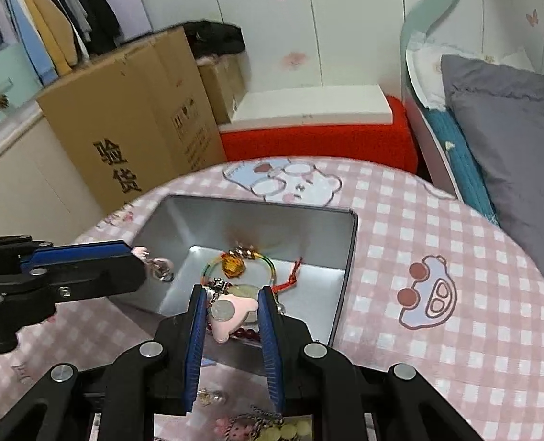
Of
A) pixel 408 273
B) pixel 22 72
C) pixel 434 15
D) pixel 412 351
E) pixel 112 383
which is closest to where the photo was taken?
pixel 112 383

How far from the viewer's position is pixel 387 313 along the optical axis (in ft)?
0.632

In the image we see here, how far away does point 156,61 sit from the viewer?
2.197 ft

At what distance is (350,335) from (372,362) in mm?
25

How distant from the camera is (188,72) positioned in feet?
2.730

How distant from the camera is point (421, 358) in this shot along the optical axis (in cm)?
16.4

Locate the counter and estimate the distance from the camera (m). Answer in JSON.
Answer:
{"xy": [470, 340], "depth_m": 0.163}

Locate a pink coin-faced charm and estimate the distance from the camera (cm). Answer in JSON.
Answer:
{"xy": [228, 317], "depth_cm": 12.0}

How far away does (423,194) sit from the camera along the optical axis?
0.263 m

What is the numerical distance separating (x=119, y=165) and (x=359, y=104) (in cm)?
89.3

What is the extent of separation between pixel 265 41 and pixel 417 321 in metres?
1.278

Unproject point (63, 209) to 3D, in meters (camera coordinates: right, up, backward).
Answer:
(-0.730, 0.039, -0.860)

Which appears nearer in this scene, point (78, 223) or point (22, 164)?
point (22, 164)

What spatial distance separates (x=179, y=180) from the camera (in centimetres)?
34.3

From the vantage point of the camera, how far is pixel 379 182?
0.915 ft

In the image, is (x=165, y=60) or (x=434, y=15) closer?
(x=165, y=60)

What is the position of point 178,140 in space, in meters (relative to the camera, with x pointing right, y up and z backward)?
(-0.264, 0.230, -0.796)

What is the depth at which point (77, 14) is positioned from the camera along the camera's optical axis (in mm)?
780

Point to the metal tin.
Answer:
(346,244)

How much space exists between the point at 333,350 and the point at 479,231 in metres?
0.227
